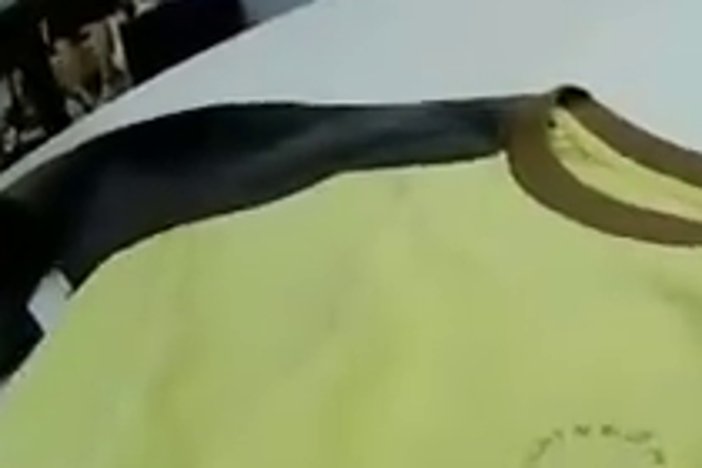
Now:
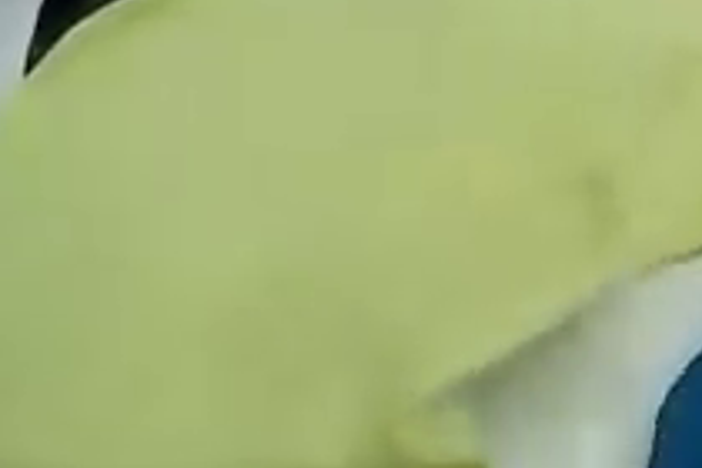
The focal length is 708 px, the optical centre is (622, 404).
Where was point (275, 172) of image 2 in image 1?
out of view
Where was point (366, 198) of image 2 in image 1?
out of view
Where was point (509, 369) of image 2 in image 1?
out of view
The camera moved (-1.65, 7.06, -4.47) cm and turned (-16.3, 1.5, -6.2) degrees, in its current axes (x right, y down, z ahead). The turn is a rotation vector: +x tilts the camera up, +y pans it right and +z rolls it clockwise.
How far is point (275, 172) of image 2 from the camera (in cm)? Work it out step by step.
Match in image 1: out of view, so can't triangulate
Depth ≈ 18.2 cm
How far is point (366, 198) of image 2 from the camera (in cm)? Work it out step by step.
Match in image 1: out of view, so can't triangulate
Depth ≈ 17.9 cm
